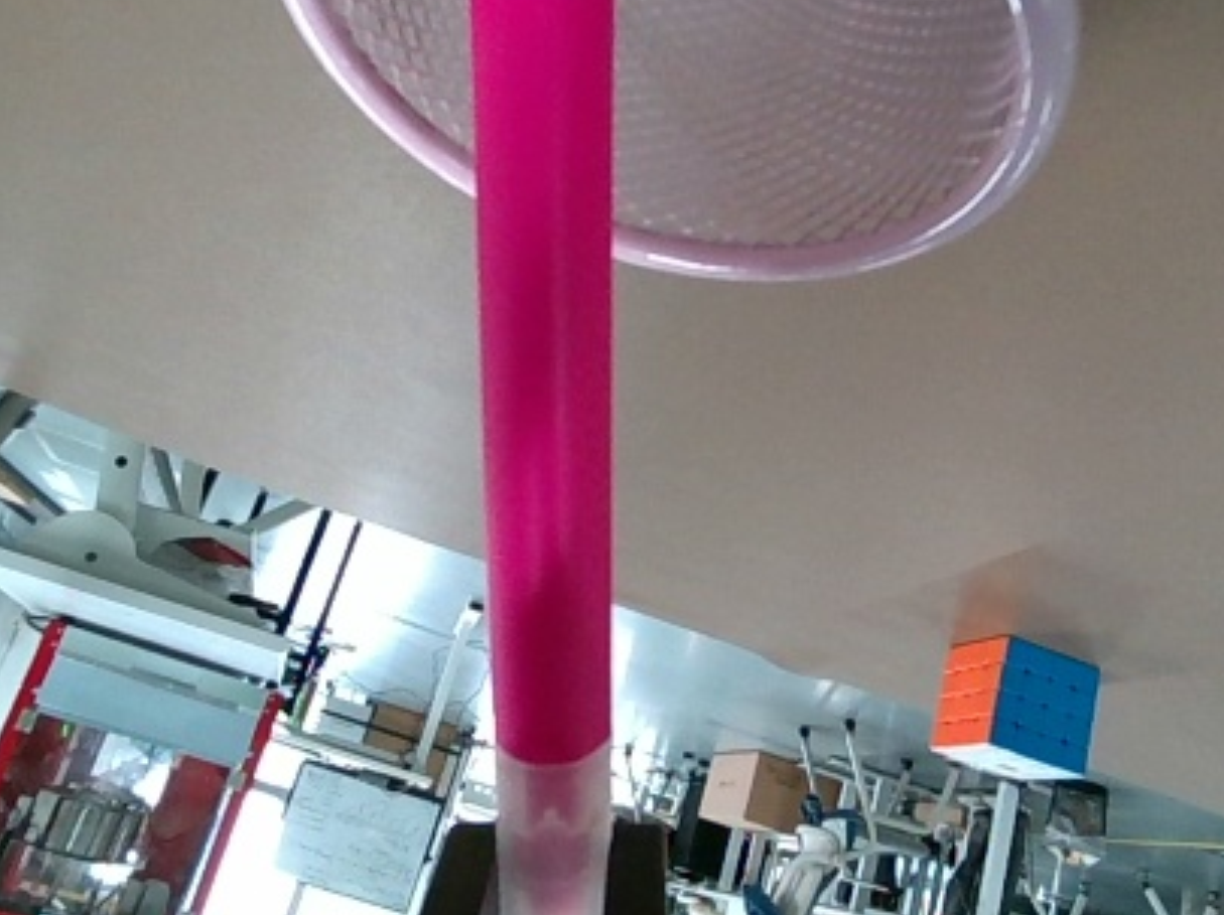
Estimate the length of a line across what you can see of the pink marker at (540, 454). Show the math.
True size ≈ 1.3 cm
Endpoints: (485, 454), (608, 454)
Size in the image = 608 - 485 = 123 px
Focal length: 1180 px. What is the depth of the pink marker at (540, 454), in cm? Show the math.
Depth = focal length · true size / size in the image = 1180 · 1.3 / 123 = 12.5 cm
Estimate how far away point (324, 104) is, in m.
0.326
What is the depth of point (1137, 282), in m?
0.300
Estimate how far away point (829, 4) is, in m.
0.172
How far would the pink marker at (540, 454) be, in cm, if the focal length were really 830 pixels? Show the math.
Depth = focal length · true size / size in the image = 830 · 1.3 / 123 = 8.8 cm
